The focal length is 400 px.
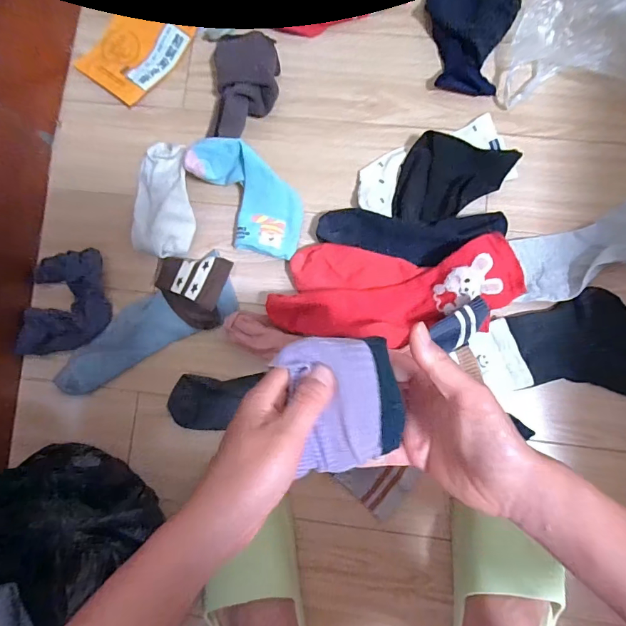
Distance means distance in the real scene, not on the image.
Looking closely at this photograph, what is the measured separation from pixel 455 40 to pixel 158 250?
0.44 m

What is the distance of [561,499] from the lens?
25.2 cm

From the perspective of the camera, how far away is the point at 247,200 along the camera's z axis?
493 mm

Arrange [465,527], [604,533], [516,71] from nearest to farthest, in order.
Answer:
[604,533] → [465,527] → [516,71]

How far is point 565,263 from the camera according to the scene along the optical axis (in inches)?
18.70

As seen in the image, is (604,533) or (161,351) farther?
(161,351)

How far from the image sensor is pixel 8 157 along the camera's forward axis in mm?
465

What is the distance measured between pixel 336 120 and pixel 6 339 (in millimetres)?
490

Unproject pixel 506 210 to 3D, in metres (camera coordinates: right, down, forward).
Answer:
(0.239, -0.126, 0.496)

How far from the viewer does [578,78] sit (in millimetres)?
487

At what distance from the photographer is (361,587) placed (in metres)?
0.46

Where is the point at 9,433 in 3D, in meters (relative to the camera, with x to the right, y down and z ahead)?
(-0.373, 0.148, 0.494)

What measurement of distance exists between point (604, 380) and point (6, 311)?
708 mm

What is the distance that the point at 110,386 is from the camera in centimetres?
48.6

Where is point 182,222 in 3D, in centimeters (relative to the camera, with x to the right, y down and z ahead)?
(-15.6, -10.8, 48.2)

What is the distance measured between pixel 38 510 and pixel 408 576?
0.39m

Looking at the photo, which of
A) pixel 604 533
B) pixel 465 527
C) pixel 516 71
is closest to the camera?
pixel 604 533

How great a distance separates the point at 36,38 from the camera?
0.49 meters

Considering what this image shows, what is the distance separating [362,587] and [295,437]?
323 mm

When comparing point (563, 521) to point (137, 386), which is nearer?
point (563, 521)

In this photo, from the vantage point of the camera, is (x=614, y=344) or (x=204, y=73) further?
(x=204, y=73)

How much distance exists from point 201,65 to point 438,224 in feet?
1.23

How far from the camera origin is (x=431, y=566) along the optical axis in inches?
18.03
